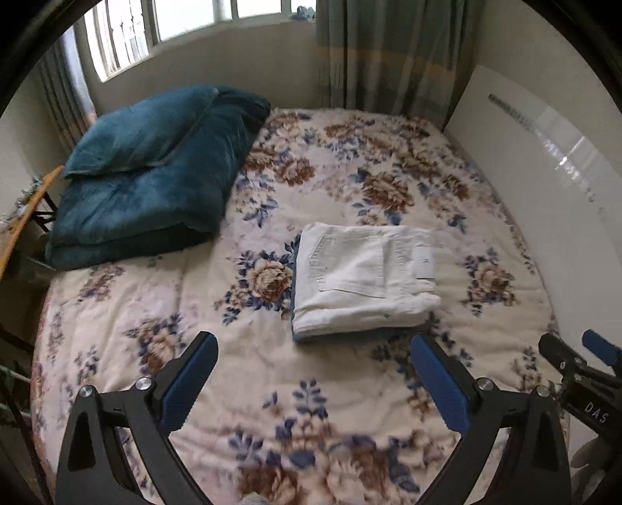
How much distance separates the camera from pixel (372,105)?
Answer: 102.1 centimetres
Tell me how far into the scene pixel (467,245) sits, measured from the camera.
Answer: 55.0 centimetres
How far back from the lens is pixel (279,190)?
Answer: 63.7 centimetres
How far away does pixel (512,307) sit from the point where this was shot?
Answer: 45.3 centimetres
